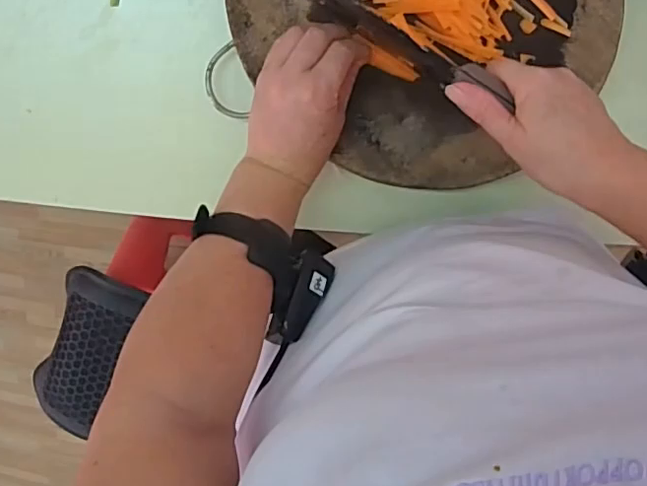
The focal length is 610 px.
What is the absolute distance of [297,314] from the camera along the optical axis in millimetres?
431

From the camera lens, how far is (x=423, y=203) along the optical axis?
0.529 m

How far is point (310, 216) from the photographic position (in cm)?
51.4

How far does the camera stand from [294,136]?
0.418 m

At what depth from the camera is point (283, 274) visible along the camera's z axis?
1.399 feet

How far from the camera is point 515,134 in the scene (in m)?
0.367

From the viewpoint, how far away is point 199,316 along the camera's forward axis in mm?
340
